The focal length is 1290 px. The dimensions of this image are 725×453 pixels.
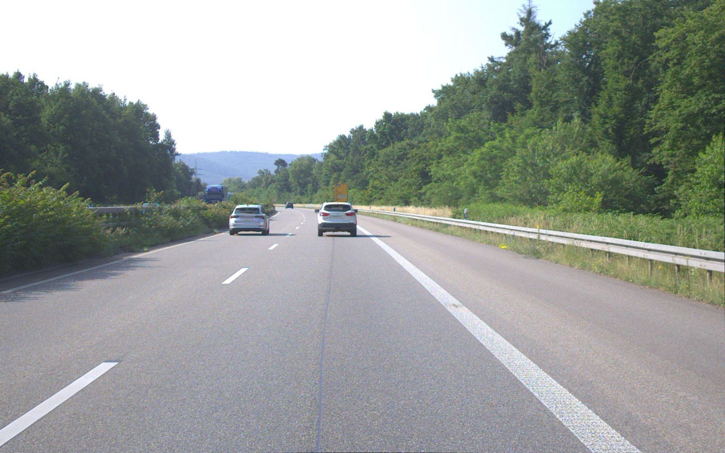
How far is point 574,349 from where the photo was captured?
44.6 ft

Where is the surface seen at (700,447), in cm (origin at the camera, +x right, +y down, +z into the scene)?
(216, 142, 821)

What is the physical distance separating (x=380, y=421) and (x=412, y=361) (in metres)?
3.48

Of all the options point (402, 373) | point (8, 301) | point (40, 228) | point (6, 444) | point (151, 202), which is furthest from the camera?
point (151, 202)

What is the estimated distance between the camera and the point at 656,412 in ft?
31.2

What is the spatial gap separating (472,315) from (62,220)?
14.9 m

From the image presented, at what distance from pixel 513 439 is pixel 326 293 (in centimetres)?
1325

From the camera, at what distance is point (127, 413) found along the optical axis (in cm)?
928

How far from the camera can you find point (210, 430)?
8.62 metres

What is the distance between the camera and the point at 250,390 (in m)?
10.5

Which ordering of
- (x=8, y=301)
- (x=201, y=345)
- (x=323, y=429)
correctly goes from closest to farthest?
(x=323, y=429) → (x=201, y=345) → (x=8, y=301)

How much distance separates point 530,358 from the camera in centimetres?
1275

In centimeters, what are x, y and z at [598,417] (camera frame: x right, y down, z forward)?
(172, 139, 930)

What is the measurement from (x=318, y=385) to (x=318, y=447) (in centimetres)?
280

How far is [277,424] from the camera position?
9.03 m

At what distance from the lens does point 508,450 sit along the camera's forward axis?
8011 millimetres

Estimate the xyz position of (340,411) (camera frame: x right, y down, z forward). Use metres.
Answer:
(-0.15, 1.38, 9.45)

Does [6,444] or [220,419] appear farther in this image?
[220,419]

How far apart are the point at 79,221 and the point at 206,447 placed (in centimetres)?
2351

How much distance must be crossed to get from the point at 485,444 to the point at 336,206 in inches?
1966

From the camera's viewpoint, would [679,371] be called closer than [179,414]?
No

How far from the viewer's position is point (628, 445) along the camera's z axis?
26.9 feet

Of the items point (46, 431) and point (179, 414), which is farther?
point (179, 414)
